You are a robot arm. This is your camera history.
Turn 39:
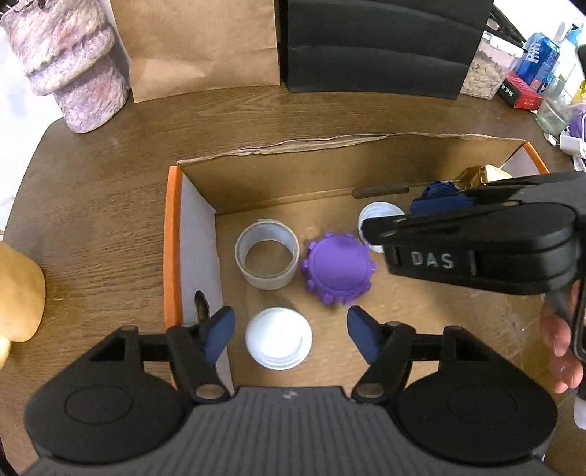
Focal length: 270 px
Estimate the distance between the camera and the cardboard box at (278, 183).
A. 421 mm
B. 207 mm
B
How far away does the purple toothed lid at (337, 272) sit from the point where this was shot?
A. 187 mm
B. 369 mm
A
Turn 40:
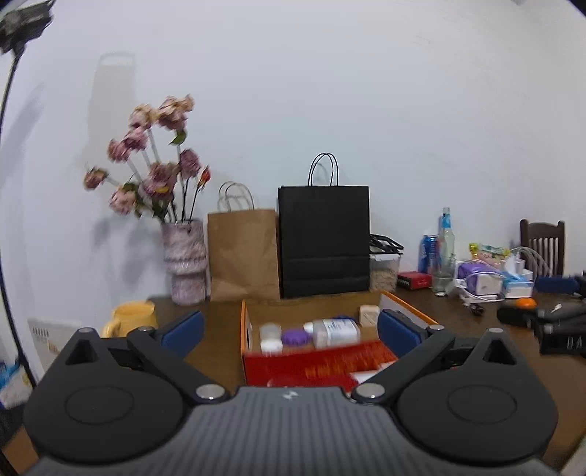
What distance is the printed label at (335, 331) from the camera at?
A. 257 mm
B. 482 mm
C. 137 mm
B
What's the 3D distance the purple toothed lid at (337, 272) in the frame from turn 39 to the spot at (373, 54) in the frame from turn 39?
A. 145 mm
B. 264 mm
B
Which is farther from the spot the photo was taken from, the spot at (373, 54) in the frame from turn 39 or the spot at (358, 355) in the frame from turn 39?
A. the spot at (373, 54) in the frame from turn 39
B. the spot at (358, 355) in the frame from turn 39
A
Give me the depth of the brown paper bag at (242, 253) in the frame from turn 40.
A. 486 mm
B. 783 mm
B
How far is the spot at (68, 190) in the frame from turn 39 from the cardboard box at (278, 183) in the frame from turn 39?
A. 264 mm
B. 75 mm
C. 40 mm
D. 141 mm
A
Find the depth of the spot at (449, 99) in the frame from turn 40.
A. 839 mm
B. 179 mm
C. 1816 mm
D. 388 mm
A
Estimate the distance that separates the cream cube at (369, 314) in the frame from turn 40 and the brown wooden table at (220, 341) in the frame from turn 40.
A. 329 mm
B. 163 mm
A
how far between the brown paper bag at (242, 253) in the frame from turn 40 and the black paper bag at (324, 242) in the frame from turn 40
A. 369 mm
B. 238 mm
B
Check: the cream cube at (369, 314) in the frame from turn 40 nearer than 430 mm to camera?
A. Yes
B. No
B
